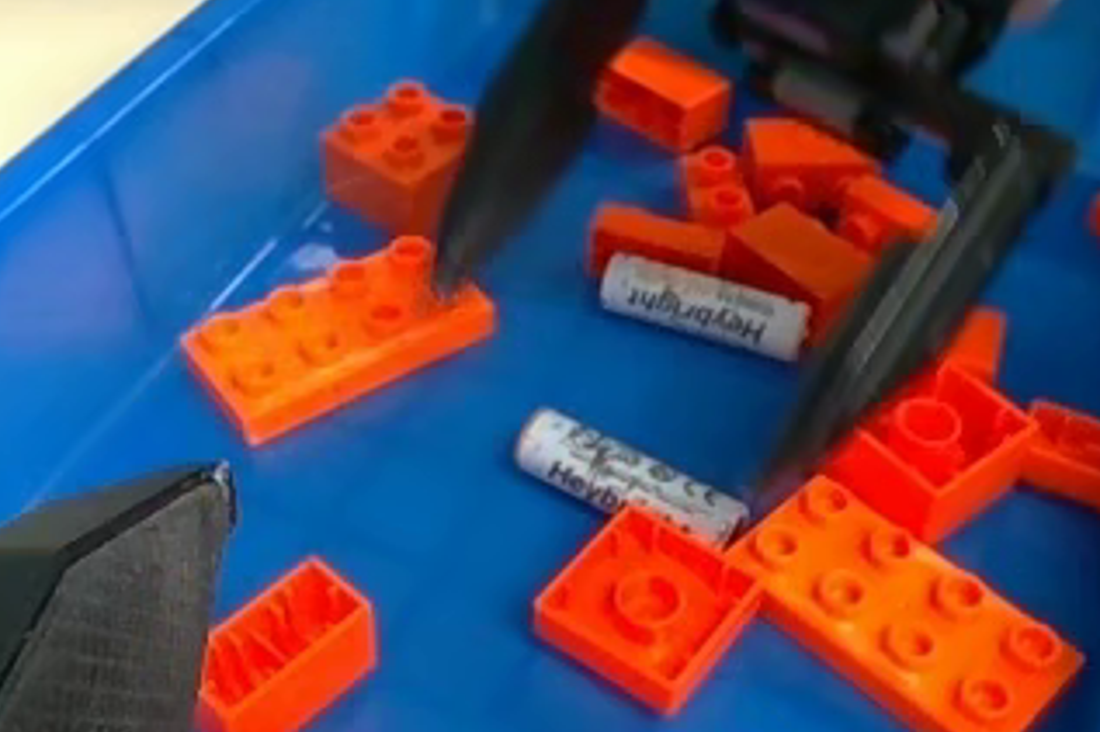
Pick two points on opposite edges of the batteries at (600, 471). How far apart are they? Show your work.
Actual size ≈ 4.7 cm
Edge pixels: (520, 431), (731, 537)
Size in pixels = √((731 − 520)² + (537 − 431)²) = 236 px
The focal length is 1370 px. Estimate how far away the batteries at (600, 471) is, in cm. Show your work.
Distance from the camera = focal length × actual size / size in pixels = 1370 × 4.7 / 236 = 27.3 cm
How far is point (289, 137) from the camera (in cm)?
31.1
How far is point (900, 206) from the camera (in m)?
0.32
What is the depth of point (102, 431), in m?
0.27
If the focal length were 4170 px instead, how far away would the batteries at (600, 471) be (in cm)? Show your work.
Distance from the camera = focal length × actual size / size in pixels = 4170 × 4.7 / 236 = 83.0 cm
